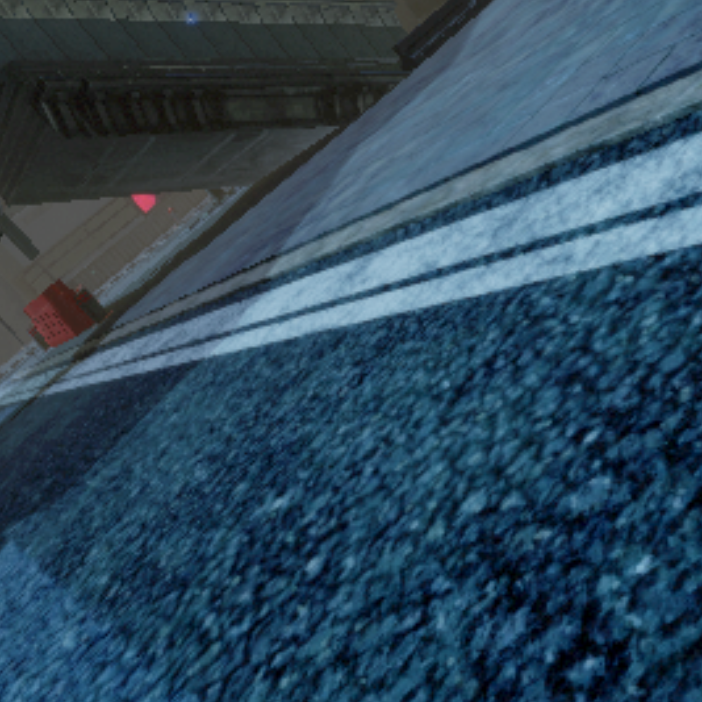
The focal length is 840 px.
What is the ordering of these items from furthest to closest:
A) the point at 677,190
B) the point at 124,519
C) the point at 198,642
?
the point at 124,519
the point at 677,190
the point at 198,642

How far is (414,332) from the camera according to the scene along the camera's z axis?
8.91 feet

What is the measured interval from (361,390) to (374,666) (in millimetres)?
1223

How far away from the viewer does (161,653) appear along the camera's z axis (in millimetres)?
2103

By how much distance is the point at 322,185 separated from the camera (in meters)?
7.65

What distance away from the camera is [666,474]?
1324mm

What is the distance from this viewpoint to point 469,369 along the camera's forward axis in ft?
7.14

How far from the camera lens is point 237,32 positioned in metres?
11.1

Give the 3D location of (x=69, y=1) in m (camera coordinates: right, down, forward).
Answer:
(-3.37, -4.24, 10.02)

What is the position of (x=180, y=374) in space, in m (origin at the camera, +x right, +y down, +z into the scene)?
(-0.99, 0.12, 5.01)

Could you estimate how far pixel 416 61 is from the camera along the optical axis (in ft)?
38.7

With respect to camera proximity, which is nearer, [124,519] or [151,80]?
[124,519]

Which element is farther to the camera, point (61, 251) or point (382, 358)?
point (61, 251)

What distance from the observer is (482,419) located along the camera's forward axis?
1907 mm

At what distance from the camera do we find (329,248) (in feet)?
16.0

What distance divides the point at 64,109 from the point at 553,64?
7.14 metres

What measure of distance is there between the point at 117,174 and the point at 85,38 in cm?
323

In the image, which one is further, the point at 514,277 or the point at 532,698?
the point at 514,277

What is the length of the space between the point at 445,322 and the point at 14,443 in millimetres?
6486

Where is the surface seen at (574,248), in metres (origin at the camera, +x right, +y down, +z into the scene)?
(0.64, -0.30, 2.34)

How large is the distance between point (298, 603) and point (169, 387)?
127 inches

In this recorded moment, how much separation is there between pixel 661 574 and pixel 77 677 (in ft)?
5.72

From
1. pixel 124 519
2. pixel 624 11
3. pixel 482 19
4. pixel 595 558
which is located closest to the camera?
pixel 595 558
